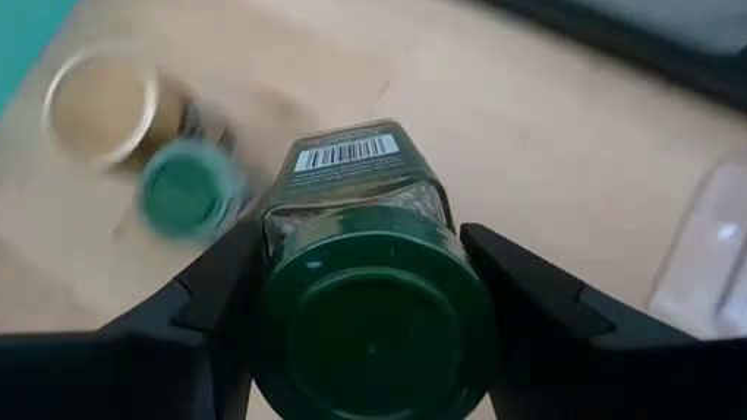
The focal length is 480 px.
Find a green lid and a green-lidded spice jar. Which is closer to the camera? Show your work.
Green lid: at (191, 183), depth ≈ 20.1 cm
Green-lidded spice jar: at (375, 340), depth ≈ 7.7 cm
Compare the depths: 7.7 < 20.1
Answer: green-lidded spice jar
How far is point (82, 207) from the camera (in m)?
0.331
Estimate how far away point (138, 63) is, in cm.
21.1
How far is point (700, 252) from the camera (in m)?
0.255
